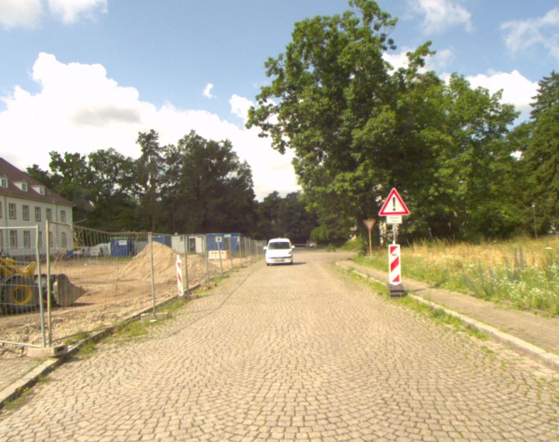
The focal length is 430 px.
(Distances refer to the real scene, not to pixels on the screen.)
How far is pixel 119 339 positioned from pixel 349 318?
192 inches

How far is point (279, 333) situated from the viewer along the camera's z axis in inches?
309

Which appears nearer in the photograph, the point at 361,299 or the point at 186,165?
the point at 361,299

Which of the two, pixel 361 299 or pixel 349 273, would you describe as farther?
pixel 349 273

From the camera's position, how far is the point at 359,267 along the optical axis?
25410 millimetres

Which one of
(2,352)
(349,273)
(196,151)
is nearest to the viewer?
(2,352)

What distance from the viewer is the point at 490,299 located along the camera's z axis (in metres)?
9.34

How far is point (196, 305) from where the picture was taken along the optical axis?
1254 cm

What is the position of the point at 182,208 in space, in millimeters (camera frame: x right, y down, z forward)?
(-17636, -2081, 80363)

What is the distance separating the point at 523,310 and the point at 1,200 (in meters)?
65.1

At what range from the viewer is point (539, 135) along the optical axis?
200ft

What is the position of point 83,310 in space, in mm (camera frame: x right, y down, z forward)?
(-5650, 2622, 12572)

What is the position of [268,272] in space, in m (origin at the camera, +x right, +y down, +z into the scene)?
(-0.52, 2.82, 23.06)

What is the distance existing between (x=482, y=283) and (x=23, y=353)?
939 cm

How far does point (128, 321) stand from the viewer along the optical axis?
10.1m

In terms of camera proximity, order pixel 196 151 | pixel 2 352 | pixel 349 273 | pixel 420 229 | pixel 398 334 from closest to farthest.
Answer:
pixel 2 352 → pixel 398 334 → pixel 349 273 → pixel 420 229 → pixel 196 151

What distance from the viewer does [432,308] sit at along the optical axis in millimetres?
9953

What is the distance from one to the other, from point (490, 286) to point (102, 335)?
27.4 feet

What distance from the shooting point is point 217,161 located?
260ft

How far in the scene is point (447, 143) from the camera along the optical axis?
28128 millimetres

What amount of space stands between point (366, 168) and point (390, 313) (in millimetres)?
20195

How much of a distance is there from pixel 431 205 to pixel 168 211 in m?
59.9

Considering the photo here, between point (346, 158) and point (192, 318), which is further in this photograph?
point (346, 158)
